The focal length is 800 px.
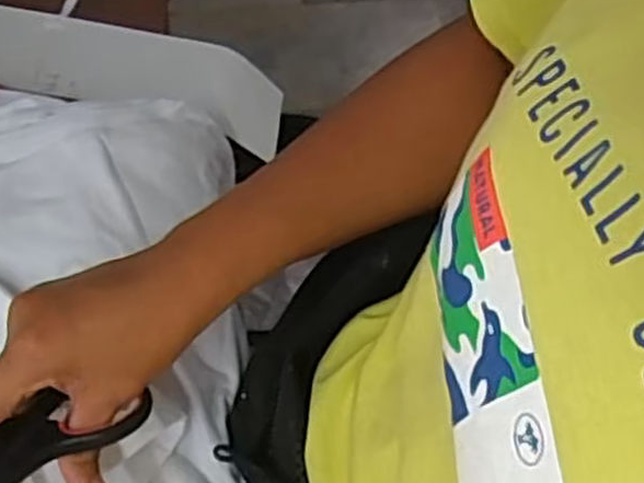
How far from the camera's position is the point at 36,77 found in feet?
1.96

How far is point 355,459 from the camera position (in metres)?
0.34

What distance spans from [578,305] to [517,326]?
0.02 metres

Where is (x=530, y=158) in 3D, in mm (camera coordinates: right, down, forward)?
(58, -23, 245)

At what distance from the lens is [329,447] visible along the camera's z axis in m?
0.36

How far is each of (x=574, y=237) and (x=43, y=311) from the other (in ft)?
0.70

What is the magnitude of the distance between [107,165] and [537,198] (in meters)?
0.32

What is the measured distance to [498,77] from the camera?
382 mm

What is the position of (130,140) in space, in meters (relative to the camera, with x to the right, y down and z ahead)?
(-0.122, -0.064, 0.503)

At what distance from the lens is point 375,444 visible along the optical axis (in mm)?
331

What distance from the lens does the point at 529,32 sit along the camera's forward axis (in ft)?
1.18

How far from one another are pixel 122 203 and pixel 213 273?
14.6 centimetres

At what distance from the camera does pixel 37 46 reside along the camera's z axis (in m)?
0.61

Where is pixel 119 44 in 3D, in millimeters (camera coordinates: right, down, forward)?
(-159, -154, 622)

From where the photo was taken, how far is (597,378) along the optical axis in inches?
8.22

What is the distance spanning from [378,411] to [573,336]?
140mm

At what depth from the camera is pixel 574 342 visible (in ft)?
0.71
